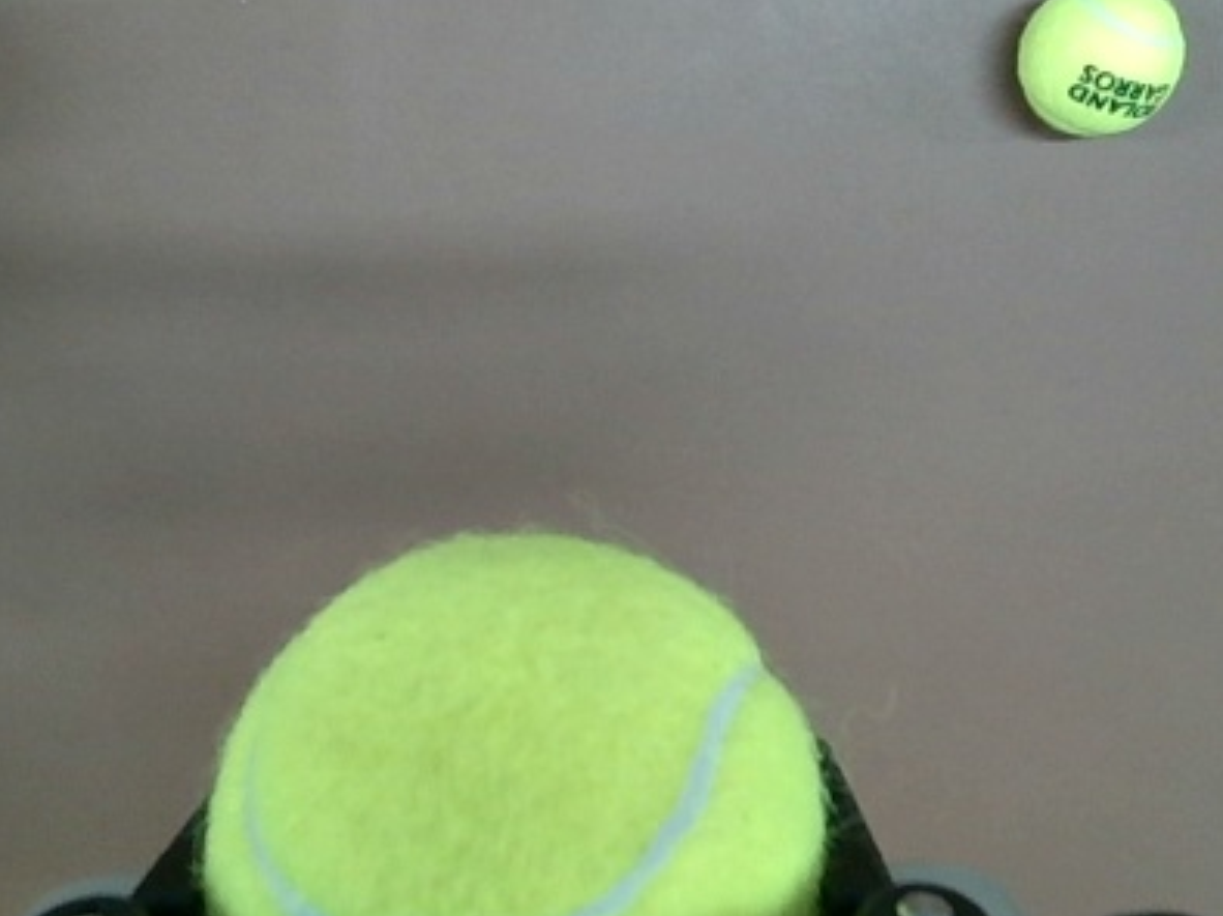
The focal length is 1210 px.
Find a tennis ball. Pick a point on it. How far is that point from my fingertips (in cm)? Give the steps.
Where the fingertips would meet: at (536, 787), depth ≈ 16.4 cm
Tennis ball: at (516, 843), depth ≈ 10.5 cm
Ahead = object depth - fingertip depth = 10.5 - 16.4 = -5.9 cm
Right of the fingertips ≈ 0.2 cm
Down from the fingertips ≈ -1.6 cm
Total distance = sqrt(ahead^2 + right^2 + down^2) = sqrt((-5.9)^2 + 0.2^2 + (-1.6)^2) = 6.1 cm
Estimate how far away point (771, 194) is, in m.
0.576
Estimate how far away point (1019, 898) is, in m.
0.642
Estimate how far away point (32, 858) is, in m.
0.659
